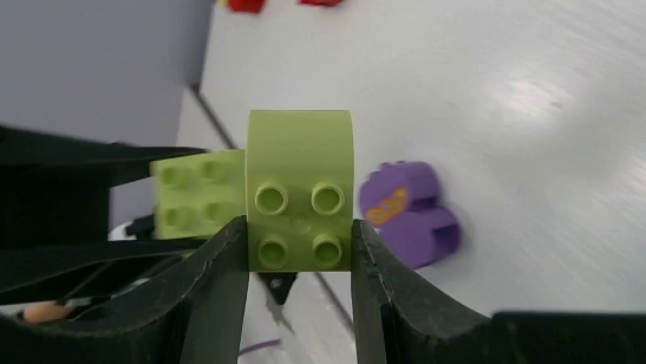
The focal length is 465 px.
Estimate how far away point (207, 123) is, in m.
0.706
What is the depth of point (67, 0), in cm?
60.5
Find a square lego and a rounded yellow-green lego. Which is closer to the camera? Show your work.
Square lego: at (199, 194), depth ~ 17.7 cm
Rounded yellow-green lego: at (299, 191), depth ~ 13.7 cm
Depths: 13.7 < 17.7
Closer to the camera: rounded yellow-green lego
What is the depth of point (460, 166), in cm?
32.6
